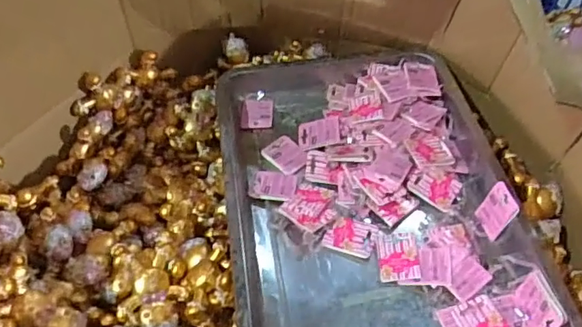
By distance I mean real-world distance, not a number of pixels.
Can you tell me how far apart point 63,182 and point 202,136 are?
0.210 metres

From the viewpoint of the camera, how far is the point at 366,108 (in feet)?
2.470

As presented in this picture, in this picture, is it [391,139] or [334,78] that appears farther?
[334,78]

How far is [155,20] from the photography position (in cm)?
80.6

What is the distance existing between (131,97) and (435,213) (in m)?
0.487

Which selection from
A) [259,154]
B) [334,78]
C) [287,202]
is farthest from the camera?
[334,78]

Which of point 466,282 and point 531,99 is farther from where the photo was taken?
point 531,99

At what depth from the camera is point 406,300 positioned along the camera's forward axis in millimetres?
587

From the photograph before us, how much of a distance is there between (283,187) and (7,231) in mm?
330

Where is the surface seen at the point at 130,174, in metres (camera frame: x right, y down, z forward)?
(-0.237, 0.017, 0.792)

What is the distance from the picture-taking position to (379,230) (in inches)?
25.20

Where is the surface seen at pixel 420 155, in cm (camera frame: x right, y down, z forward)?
(16.5, -1.0, 68.4)

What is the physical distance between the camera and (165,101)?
868mm

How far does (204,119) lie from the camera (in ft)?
2.713

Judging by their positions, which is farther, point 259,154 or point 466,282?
point 259,154

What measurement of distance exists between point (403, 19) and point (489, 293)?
0.391 m

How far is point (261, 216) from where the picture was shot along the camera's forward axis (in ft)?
2.172

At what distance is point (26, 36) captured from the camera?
67.2 centimetres

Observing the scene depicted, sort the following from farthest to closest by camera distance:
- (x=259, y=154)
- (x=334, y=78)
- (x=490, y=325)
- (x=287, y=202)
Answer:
(x=334, y=78) → (x=259, y=154) → (x=287, y=202) → (x=490, y=325)

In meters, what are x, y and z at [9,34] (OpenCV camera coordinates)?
(-0.339, -0.156, 0.647)

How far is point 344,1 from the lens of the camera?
759 millimetres

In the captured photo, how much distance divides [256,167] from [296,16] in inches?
10.23

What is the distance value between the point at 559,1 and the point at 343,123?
935mm
